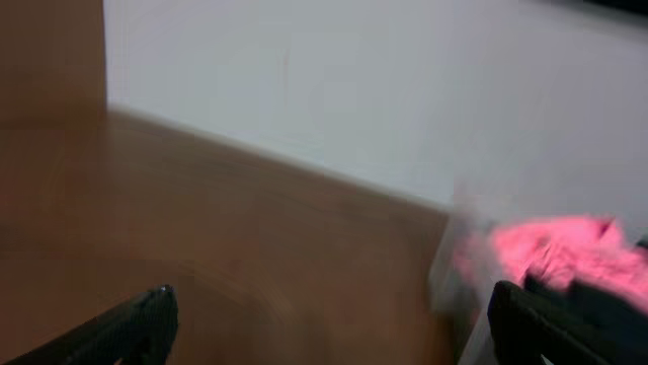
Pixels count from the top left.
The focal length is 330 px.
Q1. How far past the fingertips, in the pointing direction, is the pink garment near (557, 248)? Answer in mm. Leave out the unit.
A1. 184

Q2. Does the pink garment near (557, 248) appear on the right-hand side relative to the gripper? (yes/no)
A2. yes

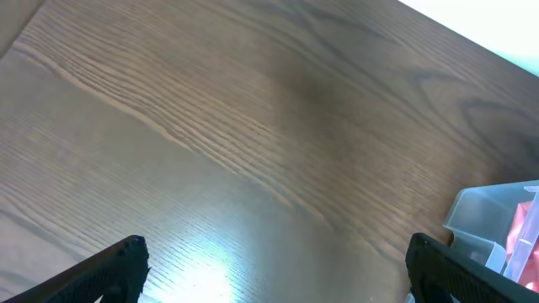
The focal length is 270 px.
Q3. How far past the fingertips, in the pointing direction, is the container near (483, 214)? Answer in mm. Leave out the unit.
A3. 227

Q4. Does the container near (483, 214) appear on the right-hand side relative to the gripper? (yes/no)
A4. yes

